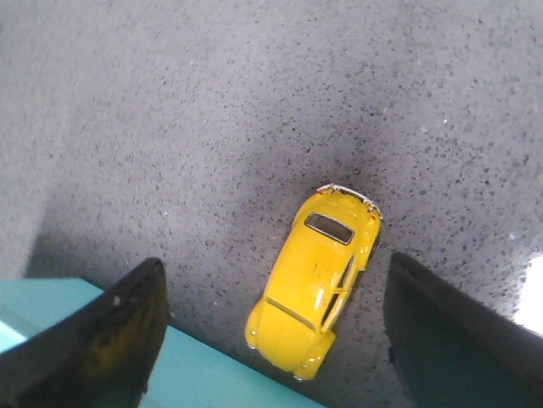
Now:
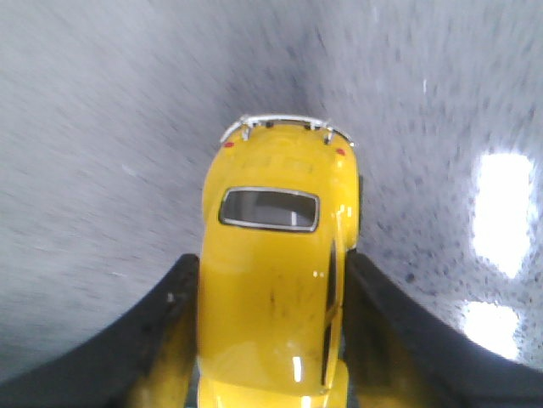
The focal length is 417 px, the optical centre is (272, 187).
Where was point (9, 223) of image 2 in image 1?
[92, 154]
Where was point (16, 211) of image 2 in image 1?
[100, 146]
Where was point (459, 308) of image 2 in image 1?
hidden
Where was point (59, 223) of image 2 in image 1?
[130, 163]
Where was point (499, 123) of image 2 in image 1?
[500, 158]
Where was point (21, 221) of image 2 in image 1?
[101, 155]
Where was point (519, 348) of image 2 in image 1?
hidden
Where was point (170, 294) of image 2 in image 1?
on the gripper
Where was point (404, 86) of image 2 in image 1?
[429, 112]
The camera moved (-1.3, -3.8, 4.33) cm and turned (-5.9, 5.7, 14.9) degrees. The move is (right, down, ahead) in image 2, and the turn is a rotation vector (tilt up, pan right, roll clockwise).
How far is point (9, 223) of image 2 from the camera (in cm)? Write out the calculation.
Same point in image 1: (92, 154)
Lens distortion: small
With the camera's turn undone = (92, 154) rotated by (5.9, -5.7, -14.9) degrees = (31, 164)
Shift in y = 164 - 223 = -59 px
Pixels from centre = 164 - 187 = -23 px
Depth = (focal length * move down - pixels from centre * move ahead) / shift = (417 * (-3.8) - (-23) * 4.33) / (-59) = (-1584.6 - (-99.59)) / (-59) = -1485.01 / (-59) = 25.2 cm
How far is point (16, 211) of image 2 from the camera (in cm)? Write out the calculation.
Same point in image 1: (100, 146)
Lens distortion: small
With the camera's turn undone = (100, 146) rotated by (5.9, -5.7, -14.9) degrees = (37, 154)
Shift in y = 154 - 211 = -57 px
Pixels from centre = 154 - 187 = -33 px
Depth = (focal length * move down - pixels from centre * move ahead) / shift = (417 * (-3.8) - (-33) * 4.33) / (-57) = (-1584.6 - (-142.89)) / (-57) = -1441.71 / (-57) = 25.3 cm
